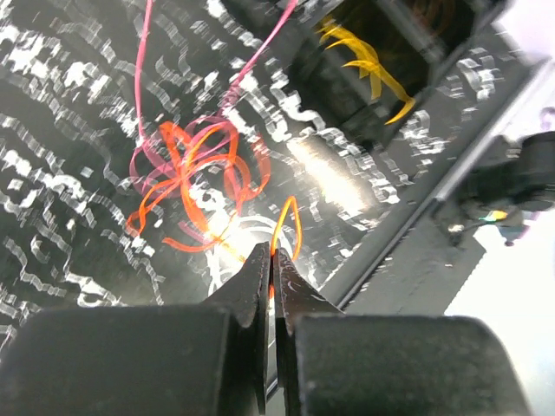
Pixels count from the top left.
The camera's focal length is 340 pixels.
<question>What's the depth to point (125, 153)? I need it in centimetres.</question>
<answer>About 38.6 cm from the camera.</answer>
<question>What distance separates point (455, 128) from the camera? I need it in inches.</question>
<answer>I'd estimate 20.7 in.</answer>
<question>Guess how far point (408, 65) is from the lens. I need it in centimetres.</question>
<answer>It's about 45.7 cm away.</answer>
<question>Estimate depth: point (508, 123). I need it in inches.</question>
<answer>It's about 21.9 in away.</answer>
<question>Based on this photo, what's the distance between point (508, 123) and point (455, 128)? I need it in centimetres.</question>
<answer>Around 11.1 cm, point to point.</answer>
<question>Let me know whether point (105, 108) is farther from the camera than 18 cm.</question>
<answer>Yep.</answer>
